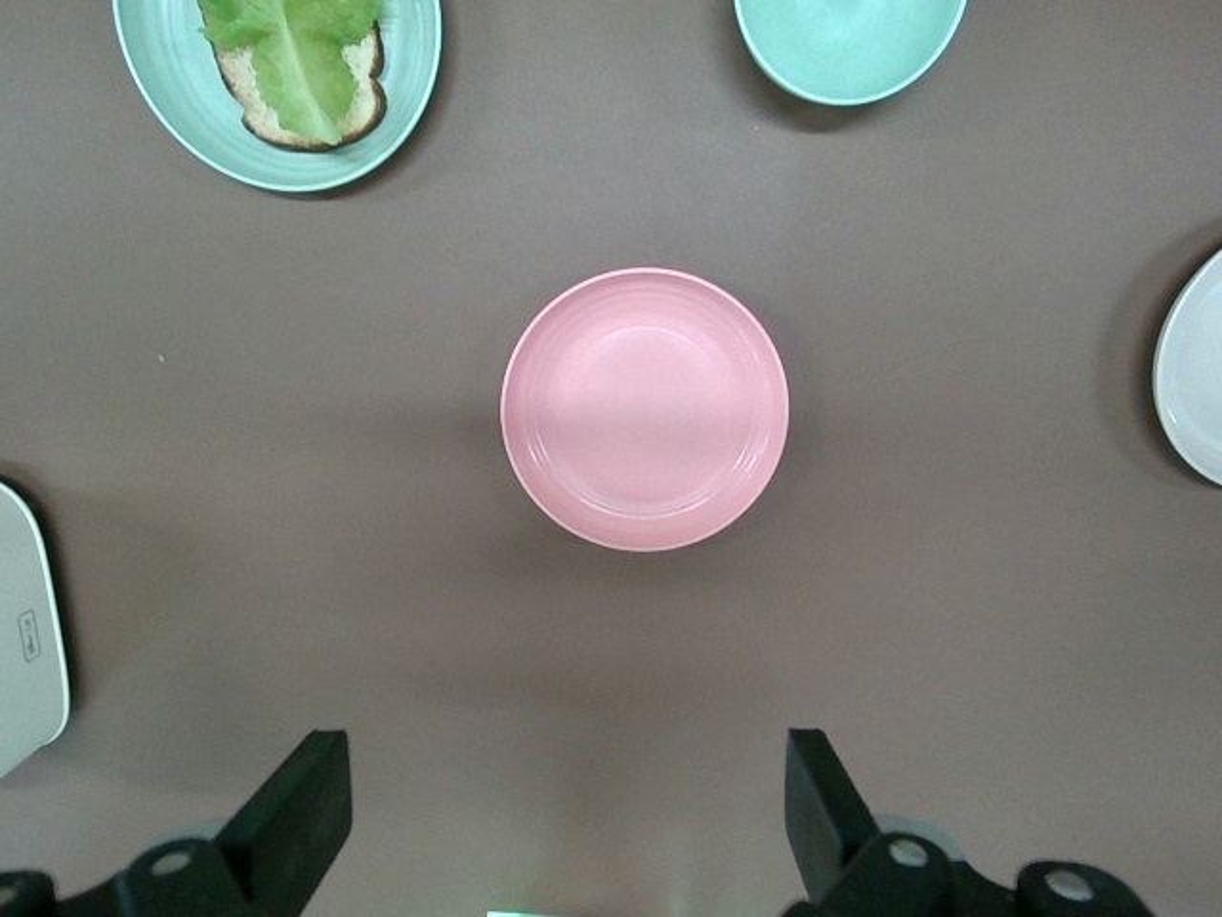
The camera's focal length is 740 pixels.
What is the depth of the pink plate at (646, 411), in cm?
51.1
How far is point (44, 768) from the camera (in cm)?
62.4
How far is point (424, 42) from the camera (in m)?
0.459
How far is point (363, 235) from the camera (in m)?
0.503
